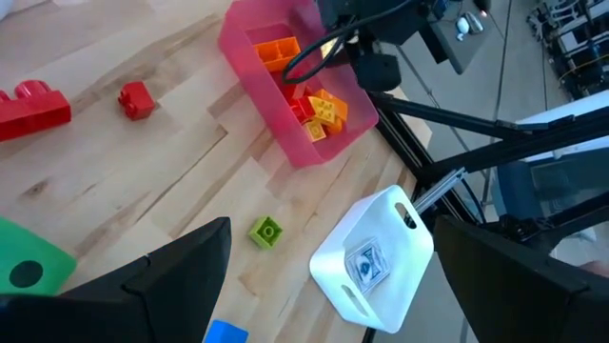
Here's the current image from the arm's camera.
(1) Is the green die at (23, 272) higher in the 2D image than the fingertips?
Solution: no
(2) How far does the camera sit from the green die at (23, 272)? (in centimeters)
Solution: about 20.6 cm
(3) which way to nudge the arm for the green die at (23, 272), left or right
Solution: left
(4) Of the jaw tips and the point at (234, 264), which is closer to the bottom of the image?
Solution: the point at (234, 264)
